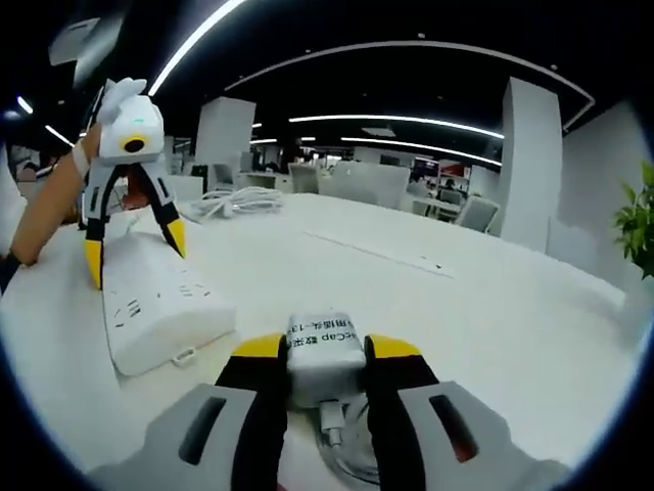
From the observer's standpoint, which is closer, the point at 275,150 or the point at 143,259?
the point at 143,259

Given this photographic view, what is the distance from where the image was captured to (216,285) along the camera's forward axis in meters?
0.186

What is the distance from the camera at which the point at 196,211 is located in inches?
17.56

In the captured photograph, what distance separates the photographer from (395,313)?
18.0 cm

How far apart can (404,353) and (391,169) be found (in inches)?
42.31

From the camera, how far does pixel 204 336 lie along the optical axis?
112 millimetres

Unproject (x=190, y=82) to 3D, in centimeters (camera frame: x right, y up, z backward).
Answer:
(-265.7, 315.9, -268.6)

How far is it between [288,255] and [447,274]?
0.734ft

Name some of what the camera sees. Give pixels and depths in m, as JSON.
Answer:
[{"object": "white charger", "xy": [325, 348], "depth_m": 0.087}, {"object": "power strip", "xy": [153, 302], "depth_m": 0.095}]

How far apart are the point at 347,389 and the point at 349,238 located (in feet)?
1.041

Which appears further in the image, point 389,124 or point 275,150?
point 275,150

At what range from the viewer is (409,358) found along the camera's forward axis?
7.7 centimetres

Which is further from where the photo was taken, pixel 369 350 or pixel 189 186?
pixel 189 186

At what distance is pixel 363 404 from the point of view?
8.6 centimetres

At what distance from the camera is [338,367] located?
0.257ft

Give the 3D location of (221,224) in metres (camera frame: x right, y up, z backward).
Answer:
(-0.204, 0.037, -0.383)

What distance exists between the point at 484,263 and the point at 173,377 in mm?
474

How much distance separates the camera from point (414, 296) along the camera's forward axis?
0.694 ft
